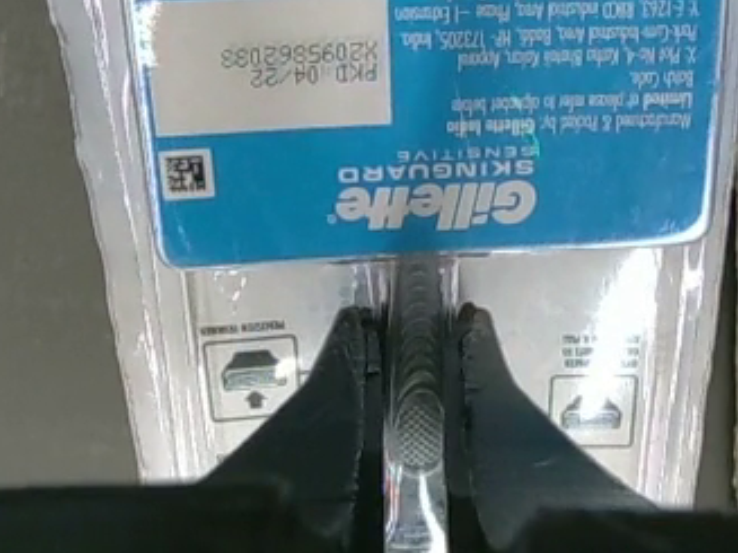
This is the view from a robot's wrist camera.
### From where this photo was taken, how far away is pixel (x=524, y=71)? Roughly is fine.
around 4 inches

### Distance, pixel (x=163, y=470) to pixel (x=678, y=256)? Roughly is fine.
around 4 inches

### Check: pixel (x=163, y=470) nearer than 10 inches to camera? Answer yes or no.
yes

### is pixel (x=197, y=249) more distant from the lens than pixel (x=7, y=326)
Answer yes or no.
no

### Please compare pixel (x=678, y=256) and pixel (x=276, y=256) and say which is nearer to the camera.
pixel (x=276, y=256)

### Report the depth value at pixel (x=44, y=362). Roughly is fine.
around 6 inches

